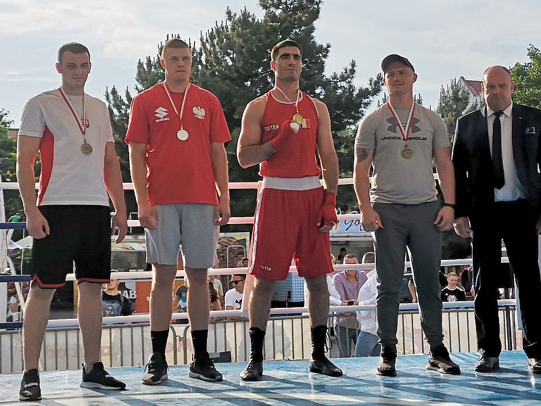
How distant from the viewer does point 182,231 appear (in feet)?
12.5

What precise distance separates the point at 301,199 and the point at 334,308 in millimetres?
1535

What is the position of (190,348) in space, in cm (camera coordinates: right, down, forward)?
(-97, 177, 835)

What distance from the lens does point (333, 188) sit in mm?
4010

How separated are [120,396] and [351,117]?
18.6 metres

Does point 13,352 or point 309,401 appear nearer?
point 309,401

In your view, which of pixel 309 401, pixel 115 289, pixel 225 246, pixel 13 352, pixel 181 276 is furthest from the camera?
pixel 225 246

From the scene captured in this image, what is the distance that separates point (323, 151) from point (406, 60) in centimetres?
71

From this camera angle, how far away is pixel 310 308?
159 inches

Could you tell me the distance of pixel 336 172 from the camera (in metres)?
4.03

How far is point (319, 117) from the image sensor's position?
13.4ft

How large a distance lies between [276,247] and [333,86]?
59.3ft

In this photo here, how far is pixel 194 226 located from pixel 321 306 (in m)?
0.88

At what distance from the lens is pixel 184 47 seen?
12.8ft

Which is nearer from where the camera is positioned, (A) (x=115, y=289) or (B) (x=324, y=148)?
(B) (x=324, y=148)

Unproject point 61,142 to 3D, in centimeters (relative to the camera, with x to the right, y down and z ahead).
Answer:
(-109, -32, 360)

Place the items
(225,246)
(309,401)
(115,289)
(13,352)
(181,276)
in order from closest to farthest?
(309,401) < (181,276) < (13,352) < (115,289) < (225,246)

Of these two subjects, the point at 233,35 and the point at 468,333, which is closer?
the point at 468,333

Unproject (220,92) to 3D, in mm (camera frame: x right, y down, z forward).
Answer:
(-1476, -3284, 20398)

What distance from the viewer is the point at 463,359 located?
14.3 feet

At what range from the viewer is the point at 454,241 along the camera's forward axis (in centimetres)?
2352

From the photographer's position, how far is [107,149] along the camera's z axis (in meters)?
3.87

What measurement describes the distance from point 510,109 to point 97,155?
93.4 inches
